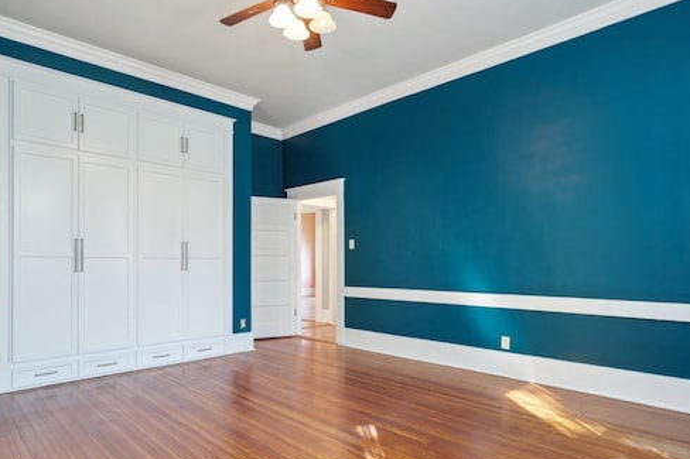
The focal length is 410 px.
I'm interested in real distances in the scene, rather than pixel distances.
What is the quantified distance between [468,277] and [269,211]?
2977mm

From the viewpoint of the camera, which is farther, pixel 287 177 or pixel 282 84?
pixel 287 177

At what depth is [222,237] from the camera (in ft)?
16.1

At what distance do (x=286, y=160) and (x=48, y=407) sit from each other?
15.0 ft

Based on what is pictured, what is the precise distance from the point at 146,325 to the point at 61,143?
6.49 ft

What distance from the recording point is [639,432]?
2.79 meters

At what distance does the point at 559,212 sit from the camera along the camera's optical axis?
3.91 metres

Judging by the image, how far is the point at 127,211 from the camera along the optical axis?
402 centimetres

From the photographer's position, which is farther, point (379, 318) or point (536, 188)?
point (379, 318)

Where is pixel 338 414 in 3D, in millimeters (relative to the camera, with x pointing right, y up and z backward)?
(-55, -1362, -2924)

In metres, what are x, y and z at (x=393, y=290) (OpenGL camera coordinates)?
(0.57, -0.75, -5.02)

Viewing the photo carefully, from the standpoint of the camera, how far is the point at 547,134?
13.2 ft

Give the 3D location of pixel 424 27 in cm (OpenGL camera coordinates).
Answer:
(70, 181, -383)

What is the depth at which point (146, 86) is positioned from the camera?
4.33m

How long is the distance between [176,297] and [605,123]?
445 cm

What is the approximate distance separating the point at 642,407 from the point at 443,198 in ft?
8.22

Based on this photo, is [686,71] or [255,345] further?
[255,345]

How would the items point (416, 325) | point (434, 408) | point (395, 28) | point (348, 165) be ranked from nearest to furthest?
point (434, 408) → point (395, 28) → point (416, 325) → point (348, 165)

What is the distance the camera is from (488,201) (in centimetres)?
435

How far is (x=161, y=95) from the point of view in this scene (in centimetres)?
447

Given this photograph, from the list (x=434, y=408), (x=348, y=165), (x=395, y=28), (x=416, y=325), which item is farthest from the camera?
(x=348, y=165)

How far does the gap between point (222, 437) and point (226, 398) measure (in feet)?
2.43

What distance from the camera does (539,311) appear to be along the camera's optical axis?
12.9ft
